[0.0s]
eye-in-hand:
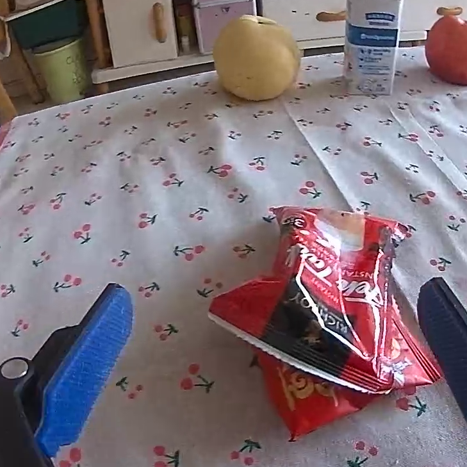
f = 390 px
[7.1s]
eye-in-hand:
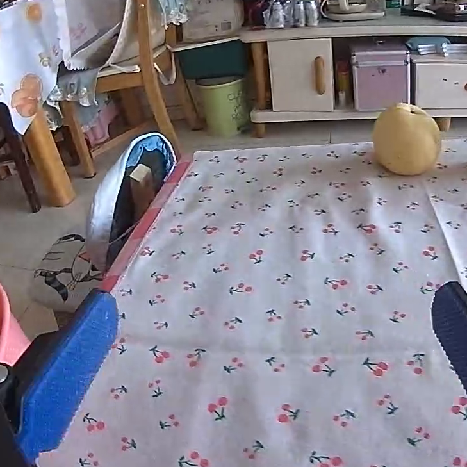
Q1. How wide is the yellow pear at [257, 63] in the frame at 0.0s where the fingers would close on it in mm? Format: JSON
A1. {"answer_mm": 81}

